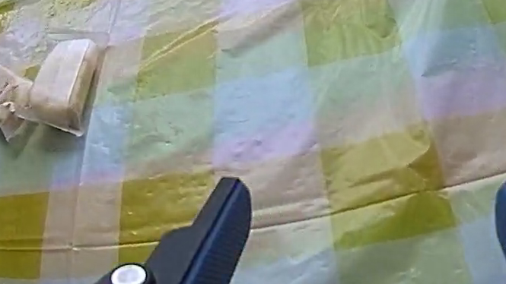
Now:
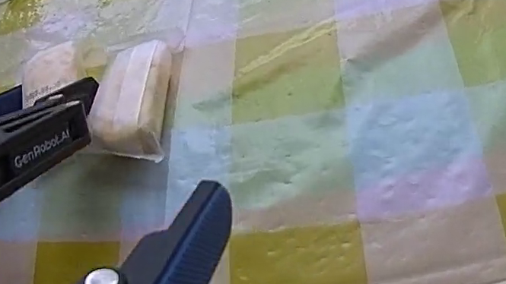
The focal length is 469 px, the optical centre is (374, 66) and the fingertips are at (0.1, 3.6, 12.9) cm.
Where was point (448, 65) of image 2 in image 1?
[299, 50]
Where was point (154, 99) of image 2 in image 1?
[81, 85]
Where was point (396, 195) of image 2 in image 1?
[243, 149]
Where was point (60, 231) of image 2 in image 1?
[10, 188]
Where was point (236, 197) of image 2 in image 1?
[130, 153]
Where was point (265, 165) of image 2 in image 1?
[153, 130]
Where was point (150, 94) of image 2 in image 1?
[79, 81]
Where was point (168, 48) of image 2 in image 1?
[96, 47]
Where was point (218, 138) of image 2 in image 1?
[123, 112]
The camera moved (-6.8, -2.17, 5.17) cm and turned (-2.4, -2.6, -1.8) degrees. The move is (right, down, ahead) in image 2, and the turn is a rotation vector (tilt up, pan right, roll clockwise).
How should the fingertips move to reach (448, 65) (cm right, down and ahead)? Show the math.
Same point in image 1: (299, 50)
Lens distortion: small
With the camera's turn undone = (299, 50) rotated by (2.4, 2.6, 1.8) degrees = (321, 28)
Parallax in x = 321 − 448 = -127 px
Pixels from centre = 321 − 374 = -53 px
Depth = (focal length × move right − pixels from centre × move ahead) / parallax = (469 × (-6.8) − (-53) × 5.17) / (-127) = (-3189.2 − (-274.01)) / (-127) = -2915.19 / (-127) = 23.0 cm
Right of the camera = (x − centre x) × depth / focal length = (448 − 374) × 23.0 / 469 = 3.6 cm
Down from the camera = (y − centre y) × depth / focal length = (65 − 66) × 23.0 / 469 = 0.0 cm
From the fingertips = (right, down, depth) − fingertips = (3.6, 0.0, 23.0) − (0.1, 3.6, 12.9) = (3.5, -3.6, 10.1) cm
Between the fingers? no
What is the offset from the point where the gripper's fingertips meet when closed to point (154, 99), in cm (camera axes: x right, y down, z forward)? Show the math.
Same point in image 1: (81, 85)
Lens distortion: too large to triangulate
Depth by eye ≈ 21.1 cm
Right of the camera ≈ -10.8 cm
Down from the camera ≈ 1.6 cm
From the fingertips = (right, down, depth) − fingertips = (-10.8, 1.6, 21.1) − (0.1, 3.6, 12.9) = (-10.9, -2.0, 8.2) cm
Between the fingers? no
